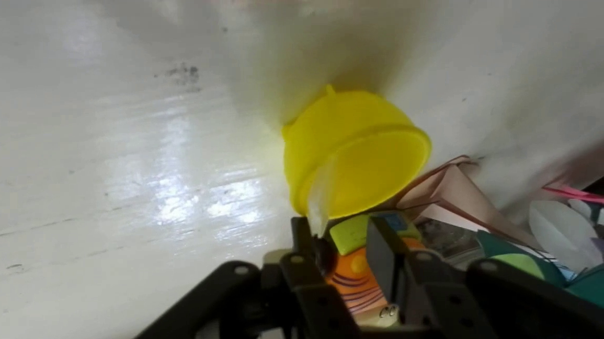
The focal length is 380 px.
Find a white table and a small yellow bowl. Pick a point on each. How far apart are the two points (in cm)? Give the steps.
White table: pixel (91, 119), depth ≈ 12.7 cm
Small yellow bowl: pixel (332, 123), depth ≈ 13.5 cm
Gap in the image plane ≈ 8.1 cm
Depth gap = 13.5 − 12.7 = 0.8 cm
Total distance = √(gap in the image plane² + depth gap²) = √(8.1² + 0.8²) = 8.1 cm
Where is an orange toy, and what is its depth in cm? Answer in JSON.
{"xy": [355, 266], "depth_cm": 24.9}
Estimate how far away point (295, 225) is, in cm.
15.8
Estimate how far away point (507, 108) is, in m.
0.208
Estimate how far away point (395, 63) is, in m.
0.149
